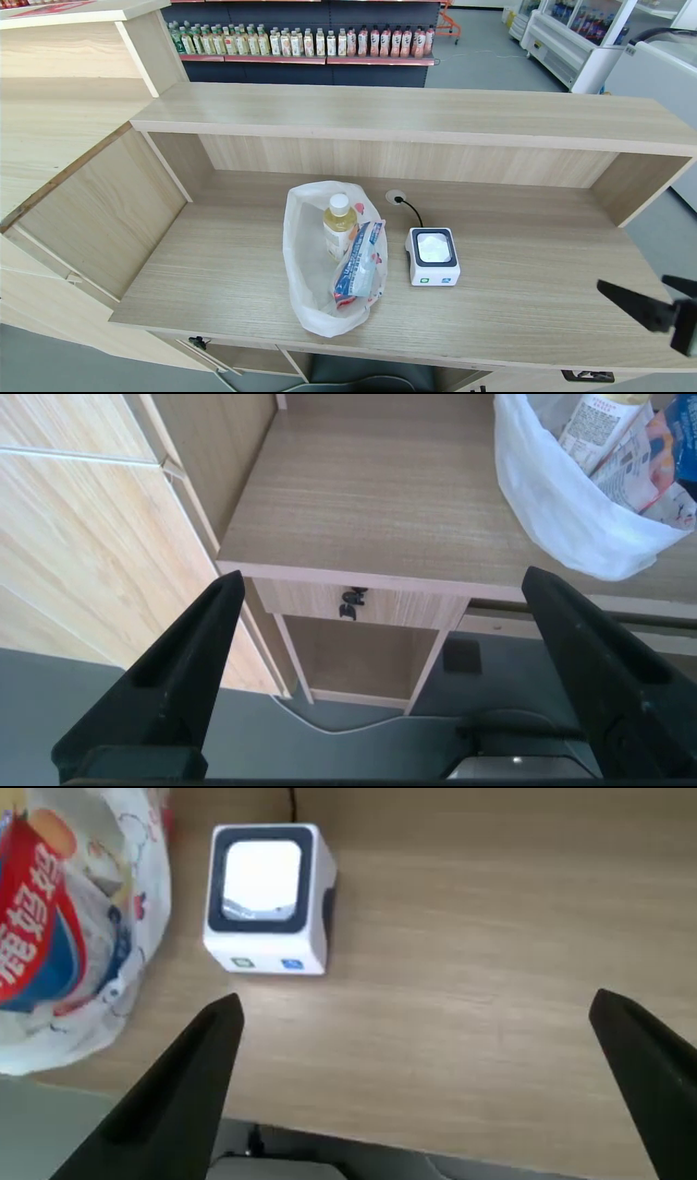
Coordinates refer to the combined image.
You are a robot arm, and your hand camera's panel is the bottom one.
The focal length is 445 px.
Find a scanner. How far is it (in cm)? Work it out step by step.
Pixel: (266, 897)
Opposite edges: (265, 972), (274, 824)
Size in the image = sqrt((274 - 265)^2 + (972 - 824)^2) = 148 px
True size ≈ 12.7 cm
Distance from the camera = focal length * true size / size in the image = 445 * 12.7 / 148 = 38.2 cm
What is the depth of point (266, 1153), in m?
1.111
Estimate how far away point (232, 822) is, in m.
0.466
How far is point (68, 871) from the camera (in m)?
0.374
